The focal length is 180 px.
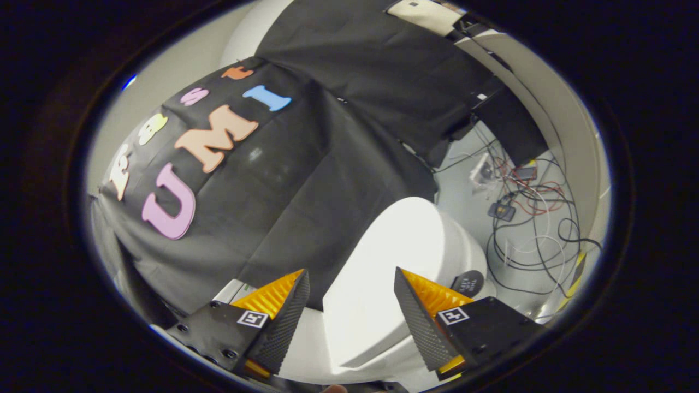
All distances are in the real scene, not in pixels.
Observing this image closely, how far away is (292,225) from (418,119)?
947mm

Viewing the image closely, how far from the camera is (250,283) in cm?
52.8

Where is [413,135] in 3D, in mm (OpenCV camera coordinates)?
(357, -474, 962)

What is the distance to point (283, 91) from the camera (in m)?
0.75

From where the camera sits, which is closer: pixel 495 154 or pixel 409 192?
pixel 495 154

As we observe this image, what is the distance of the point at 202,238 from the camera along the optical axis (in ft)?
1.62

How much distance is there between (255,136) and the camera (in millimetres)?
650

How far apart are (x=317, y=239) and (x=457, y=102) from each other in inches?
44.37

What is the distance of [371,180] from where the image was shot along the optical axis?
0.84 metres

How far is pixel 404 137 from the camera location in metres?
0.98

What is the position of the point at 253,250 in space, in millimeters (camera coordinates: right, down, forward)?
(-374, 200, 573)

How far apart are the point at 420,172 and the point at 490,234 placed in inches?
24.32

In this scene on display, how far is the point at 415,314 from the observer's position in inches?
3.27

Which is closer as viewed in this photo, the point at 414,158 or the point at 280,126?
the point at 280,126

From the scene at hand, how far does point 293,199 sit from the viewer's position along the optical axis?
2.241ft

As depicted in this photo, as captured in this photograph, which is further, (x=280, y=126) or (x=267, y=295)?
(x=280, y=126)

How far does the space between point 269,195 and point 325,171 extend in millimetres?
273

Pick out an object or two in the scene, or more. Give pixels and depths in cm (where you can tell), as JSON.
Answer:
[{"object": "white toilet lid", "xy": [390, 262]}, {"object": "black cloth wall", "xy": [327, 142], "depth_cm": 80.8}]
